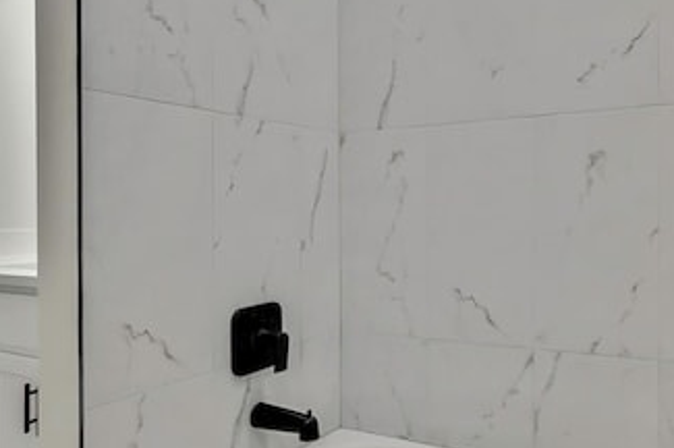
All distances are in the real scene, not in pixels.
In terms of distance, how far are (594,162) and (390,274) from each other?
0.58m

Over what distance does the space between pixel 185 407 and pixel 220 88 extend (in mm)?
625

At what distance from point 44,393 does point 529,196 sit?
39.2 inches

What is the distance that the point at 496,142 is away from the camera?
1443mm

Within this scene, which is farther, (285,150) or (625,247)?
(285,150)

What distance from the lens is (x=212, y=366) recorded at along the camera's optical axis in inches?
53.3

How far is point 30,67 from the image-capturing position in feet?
9.65

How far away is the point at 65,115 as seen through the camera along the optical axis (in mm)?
1102

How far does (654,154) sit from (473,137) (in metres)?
0.41

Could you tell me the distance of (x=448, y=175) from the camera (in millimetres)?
1520

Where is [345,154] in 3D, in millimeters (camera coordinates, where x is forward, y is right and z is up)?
(1692, 28, 184)

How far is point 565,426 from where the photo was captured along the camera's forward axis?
1385mm

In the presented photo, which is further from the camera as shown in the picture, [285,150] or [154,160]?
[285,150]

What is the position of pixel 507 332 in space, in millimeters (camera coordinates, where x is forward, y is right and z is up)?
(1455, 393, -247)

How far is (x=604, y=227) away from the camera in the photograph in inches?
51.4

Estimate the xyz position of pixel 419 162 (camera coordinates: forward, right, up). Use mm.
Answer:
(1565, 208, 152)

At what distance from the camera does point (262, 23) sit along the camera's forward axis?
4.71 feet

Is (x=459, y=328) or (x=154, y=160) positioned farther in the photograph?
(x=459, y=328)

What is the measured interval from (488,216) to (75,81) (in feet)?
2.88

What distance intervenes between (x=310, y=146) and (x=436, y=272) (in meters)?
0.44

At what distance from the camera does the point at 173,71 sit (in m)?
1.25
